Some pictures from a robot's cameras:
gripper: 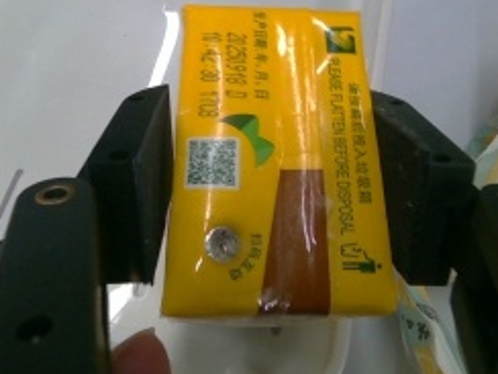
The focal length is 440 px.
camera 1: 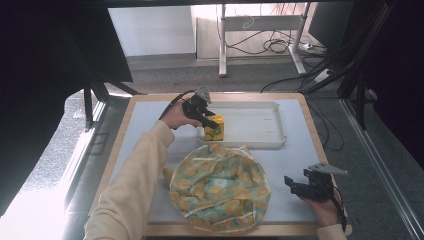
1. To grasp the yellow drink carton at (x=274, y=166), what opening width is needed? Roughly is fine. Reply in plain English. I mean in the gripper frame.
Width-wise, the yellow drink carton at (x=274, y=166) comes in at 0.04 m.
